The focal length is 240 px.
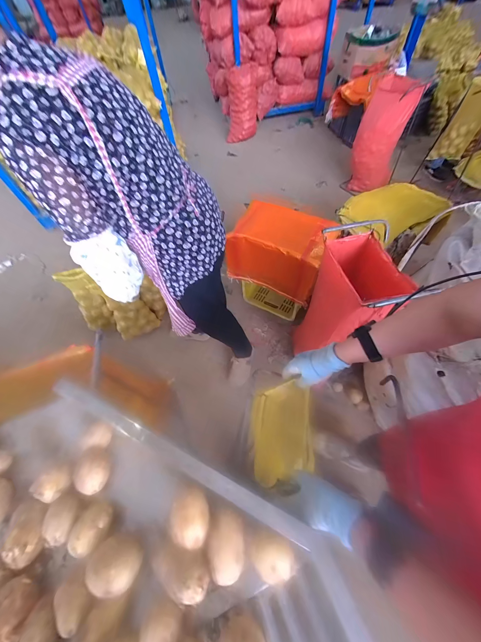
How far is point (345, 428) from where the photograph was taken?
42.65 inches

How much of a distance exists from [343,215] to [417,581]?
1.192 m

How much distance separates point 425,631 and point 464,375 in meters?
0.657

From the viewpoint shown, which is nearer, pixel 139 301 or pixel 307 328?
pixel 307 328

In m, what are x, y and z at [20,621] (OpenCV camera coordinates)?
(-0.298, 0.406, 0.322)

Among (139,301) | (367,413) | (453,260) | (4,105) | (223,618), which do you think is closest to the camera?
(223,618)

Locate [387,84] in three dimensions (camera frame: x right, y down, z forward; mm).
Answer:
(1034, -1666, 1672)

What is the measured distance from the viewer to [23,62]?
0.421m

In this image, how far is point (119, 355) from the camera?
1415 millimetres

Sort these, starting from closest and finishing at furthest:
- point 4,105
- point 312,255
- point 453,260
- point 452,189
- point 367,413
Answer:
point 4,105
point 453,260
point 312,255
point 367,413
point 452,189

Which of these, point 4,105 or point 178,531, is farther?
point 4,105

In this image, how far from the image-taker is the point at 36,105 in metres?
0.421

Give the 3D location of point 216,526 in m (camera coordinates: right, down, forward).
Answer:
(-0.036, 0.308, 0.356)

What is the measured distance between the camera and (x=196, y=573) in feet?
1.068

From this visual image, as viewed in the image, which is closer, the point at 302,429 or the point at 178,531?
the point at 178,531

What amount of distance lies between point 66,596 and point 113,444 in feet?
0.631

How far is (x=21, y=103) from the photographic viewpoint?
41.6 cm

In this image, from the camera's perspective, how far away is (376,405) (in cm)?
107.3

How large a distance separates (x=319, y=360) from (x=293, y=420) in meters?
0.142

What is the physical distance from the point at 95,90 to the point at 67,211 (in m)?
0.243

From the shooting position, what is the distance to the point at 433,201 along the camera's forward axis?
1104 millimetres

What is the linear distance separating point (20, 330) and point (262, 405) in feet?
5.826

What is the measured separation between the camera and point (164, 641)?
294 millimetres
